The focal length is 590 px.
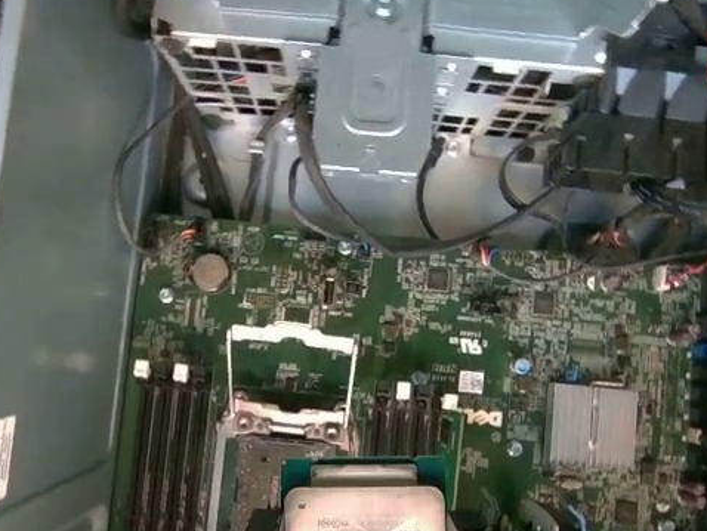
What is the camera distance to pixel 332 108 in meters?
0.25

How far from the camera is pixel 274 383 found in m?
0.31

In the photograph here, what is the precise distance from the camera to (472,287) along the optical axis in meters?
0.32

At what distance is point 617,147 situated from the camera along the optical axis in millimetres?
253

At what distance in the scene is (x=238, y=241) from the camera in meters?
0.32

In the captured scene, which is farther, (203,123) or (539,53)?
(203,123)

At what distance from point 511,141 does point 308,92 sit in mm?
128

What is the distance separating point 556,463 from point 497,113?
0.601ft

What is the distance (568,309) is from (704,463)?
4.11 inches

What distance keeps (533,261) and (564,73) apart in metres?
0.10

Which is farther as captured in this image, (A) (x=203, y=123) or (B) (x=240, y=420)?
(A) (x=203, y=123)

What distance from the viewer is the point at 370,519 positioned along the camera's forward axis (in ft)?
0.49

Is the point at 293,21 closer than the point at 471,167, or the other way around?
the point at 293,21

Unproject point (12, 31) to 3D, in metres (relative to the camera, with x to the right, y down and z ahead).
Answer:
(-0.104, -0.071, 0.178)

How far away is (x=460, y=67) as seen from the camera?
0.26 meters

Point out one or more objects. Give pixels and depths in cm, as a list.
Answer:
- cpu cover (292, 420): 29.9 cm
- finned heat sink (590, 428): 30.2 cm

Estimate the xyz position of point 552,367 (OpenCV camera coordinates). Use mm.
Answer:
(106, 55, 315)

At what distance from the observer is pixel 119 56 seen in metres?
0.28
